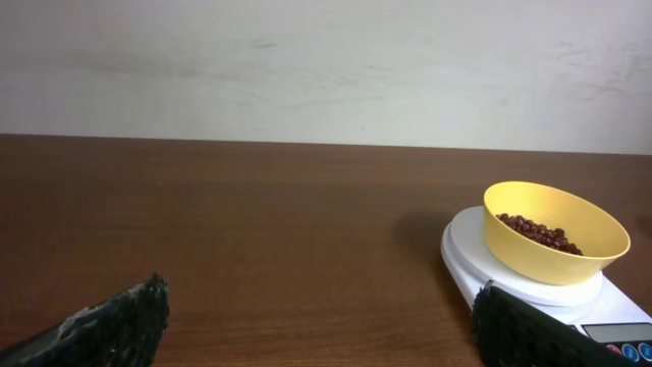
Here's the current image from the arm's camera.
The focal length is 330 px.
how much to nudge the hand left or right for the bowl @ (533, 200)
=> right by 222 millimeters
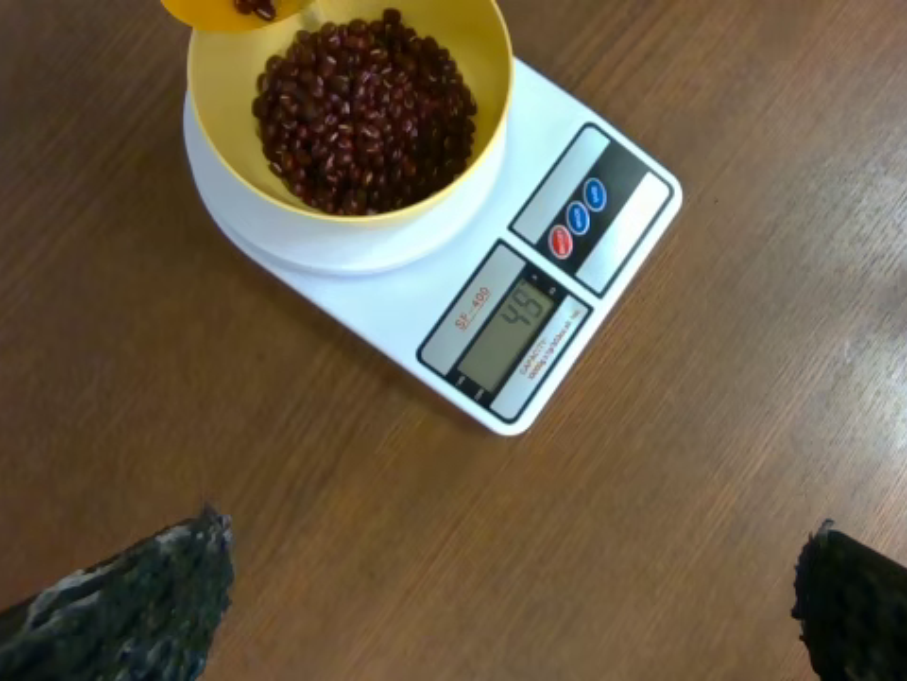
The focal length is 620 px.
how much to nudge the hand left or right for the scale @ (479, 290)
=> left by 21 millimeters
